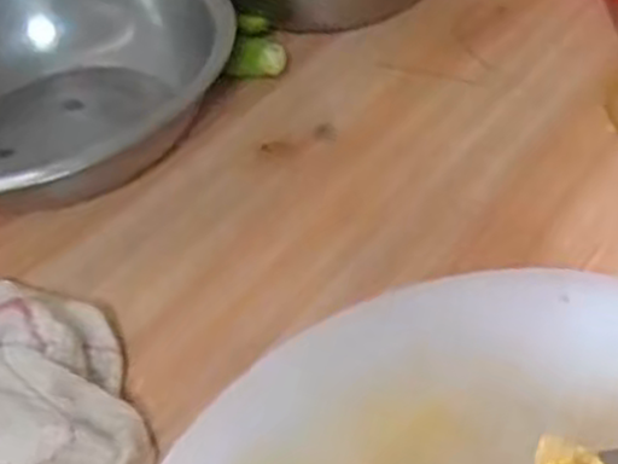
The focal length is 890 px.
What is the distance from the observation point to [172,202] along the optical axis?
0.677 m

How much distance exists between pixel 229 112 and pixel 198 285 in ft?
0.558

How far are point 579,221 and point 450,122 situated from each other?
0.141 meters

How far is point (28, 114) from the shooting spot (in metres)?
0.765

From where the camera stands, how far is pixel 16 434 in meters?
0.507

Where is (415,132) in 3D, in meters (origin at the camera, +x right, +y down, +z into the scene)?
(0.084, -0.077, 0.691)

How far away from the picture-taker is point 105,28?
74.9 cm

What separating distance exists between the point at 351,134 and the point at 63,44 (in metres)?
0.251

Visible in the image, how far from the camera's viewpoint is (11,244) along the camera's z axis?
668 mm

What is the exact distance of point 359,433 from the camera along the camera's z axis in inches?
19.28

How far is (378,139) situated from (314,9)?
171 mm

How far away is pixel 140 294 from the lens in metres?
0.625

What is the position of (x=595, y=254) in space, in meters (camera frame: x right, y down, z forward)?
(0.194, 0.015, 0.582)

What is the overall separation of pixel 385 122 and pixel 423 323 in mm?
221

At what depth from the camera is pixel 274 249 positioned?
632mm

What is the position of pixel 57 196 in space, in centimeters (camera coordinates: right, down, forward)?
(-17.9, -2.6, 68.5)

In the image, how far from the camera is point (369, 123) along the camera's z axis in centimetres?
70.2
